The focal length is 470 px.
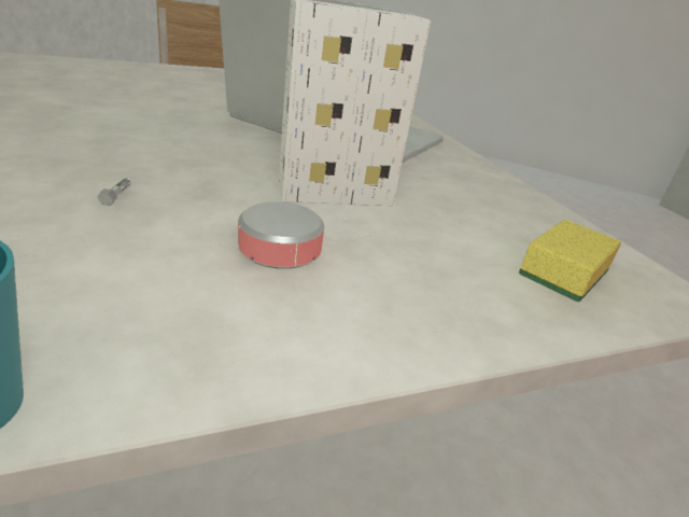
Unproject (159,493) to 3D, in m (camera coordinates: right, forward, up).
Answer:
(-0.407, 1.045, -0.518)

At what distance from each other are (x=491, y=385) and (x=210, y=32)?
211.9 centimetres

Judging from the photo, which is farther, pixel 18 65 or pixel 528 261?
pixel 18 65

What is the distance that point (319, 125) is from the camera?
0.544 m

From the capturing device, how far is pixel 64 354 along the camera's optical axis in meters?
0.325

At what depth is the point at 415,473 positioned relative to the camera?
117.4 centimetres

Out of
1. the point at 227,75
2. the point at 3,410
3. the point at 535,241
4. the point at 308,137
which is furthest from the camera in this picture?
the point at 227,75

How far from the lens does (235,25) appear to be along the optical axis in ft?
2.518

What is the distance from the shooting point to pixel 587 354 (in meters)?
0.403

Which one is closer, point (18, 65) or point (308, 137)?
point (308, 137)

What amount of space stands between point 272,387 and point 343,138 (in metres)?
0.330

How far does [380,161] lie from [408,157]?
219mm

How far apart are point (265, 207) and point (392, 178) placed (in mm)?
187

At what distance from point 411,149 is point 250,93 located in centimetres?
29.5

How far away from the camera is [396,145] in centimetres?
57.6

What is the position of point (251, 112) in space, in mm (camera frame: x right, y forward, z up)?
(-165, 839, 258)

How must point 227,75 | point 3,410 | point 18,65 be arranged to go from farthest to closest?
point 18,65 > point 227,75 > point 3,410

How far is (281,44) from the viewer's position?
0.739 metres

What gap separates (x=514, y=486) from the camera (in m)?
1.180

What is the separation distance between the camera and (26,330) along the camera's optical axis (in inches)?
13.41

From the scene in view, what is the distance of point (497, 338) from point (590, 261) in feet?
0.476

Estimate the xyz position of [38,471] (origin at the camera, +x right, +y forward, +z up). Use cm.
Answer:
(-16.7, 25.8, -11.6)
